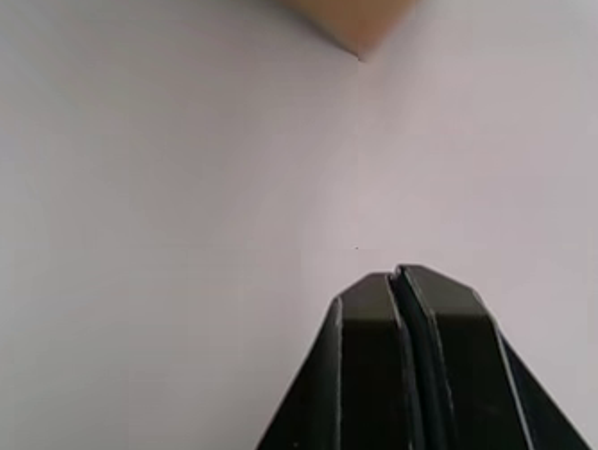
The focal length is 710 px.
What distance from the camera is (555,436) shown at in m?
0.06

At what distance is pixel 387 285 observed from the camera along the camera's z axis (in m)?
0.09

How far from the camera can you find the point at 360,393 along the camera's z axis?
2.56 inches

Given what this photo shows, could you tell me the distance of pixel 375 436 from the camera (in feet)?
0.20

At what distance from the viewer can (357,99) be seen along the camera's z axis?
167 millimetres
